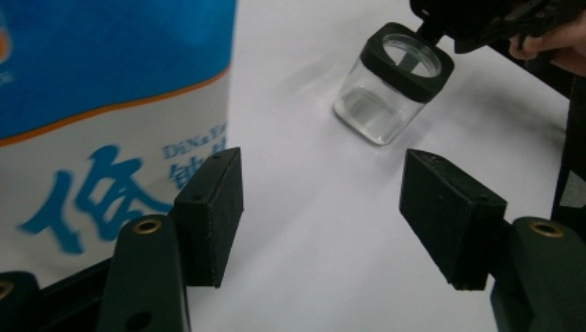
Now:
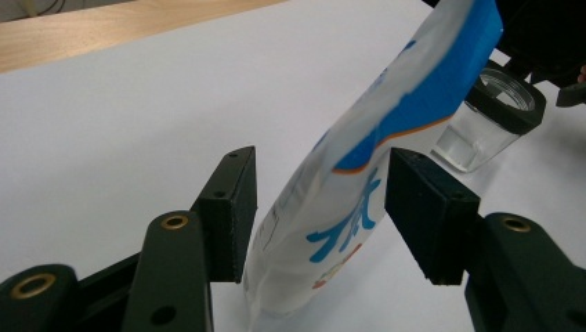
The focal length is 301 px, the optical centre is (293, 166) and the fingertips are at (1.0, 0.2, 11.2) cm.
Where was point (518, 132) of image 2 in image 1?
[422, 100]
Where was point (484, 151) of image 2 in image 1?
[404, 122]
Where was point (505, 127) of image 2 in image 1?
[408, 97]
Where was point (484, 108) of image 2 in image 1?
[388, 78]
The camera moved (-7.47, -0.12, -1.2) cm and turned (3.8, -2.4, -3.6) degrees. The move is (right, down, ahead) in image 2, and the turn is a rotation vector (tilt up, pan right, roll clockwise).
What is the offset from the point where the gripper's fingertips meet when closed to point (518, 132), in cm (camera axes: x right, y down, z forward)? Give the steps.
Match in image 1: (422, 100)
Lens distortion: small
With the camera's turn undone = (422, 100) rotated by (-3.8, 2.4, 3.6) degrees = (439, 128)
Parallax in x = 439 − 518 = -79 px
Pixels from centre = 439 − 293 = 146 px
Depth = (focal length × move right − pixels from centre × move ahead) ÷ parallax = (301 × (-7.47) − 146 × (-1.2)) ÷ (-79) = (-2248.47 − (-175.2)) ÷ (-79) = -2073.27 ÷ (-79) = 26.2 cm
Right of the camera ≈ 19.9 cm
Down from the camera ≈ -3.0 cm
From the fingertips = (right, down, depth) − fingertips = (19.9, -3.0, 26.2) − (1.0, 0.2, 11.2) = (18.9, -3.2, 15.0) cm
Between the fingers? no
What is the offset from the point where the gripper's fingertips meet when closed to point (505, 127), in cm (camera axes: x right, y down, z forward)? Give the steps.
Match in image 1: (408, 97)
Lens distortion: small
With the camera's turn undone = (408, 97) rotated by (-3.8, 2.4, 3.6) degrees = (425, 124)
Parallax in x = 425 − 505 = -80 px
Pixels from centre = 425 − 293 = 132 px
Depth = (focal length × move right − pixels from centre × move ahead) ÷ parallax = (301 × (-7.47) − 132 × (-1.2)) ÷ (-80) = (-2248.47 − (-158.4)) ÷ (-80) = -2090.07 ÷ (-80) = 26.1 cm
Right of the camera ≈ 18.6 cm
Down from the camera ≈ -3.3 cm
From the fingertips = (right, down, depth) − fingertips = (18.6, -3.3, 26.1) − (1.0, 0.2, 11.2) = (17.6, -3.5, 14.9) cm
Between the fingers? no
